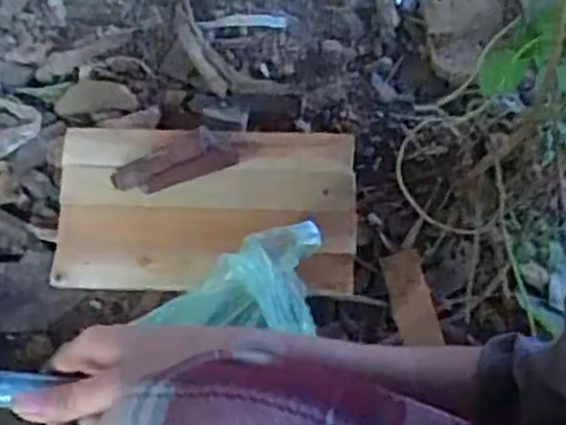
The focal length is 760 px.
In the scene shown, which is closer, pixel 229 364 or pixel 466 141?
pixel 229 364

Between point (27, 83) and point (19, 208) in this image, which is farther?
point (27, 83)

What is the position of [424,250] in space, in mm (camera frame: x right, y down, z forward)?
(165, 45, 886)

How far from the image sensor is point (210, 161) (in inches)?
32.71

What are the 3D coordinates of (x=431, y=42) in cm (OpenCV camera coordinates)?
(21.3, -24.4, 108.5)

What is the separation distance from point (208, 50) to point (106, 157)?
24.5 centimetres

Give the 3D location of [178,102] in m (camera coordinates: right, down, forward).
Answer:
(-0.138, -0.145, 1.007)

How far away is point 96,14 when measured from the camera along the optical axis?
3.709 feet

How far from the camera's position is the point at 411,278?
845 mm

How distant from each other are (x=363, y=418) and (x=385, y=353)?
163 millimetres

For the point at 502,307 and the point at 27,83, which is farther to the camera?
the point at 27,83

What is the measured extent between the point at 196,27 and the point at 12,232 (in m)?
0.373

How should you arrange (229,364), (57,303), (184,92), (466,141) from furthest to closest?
(184,92)
(57,303)
(466,141)
(229,364)

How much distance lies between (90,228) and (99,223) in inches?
0.46

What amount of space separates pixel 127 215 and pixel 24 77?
1.098ft

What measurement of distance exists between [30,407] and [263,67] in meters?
0.705

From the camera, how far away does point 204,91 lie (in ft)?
3.351

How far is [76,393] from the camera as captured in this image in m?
0.417

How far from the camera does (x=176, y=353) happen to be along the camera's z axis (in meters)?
0.443

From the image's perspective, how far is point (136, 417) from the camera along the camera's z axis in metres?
0.311

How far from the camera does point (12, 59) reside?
3.491ft

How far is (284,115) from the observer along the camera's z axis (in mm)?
1006

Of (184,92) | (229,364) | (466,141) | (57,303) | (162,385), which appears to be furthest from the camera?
(184,92)
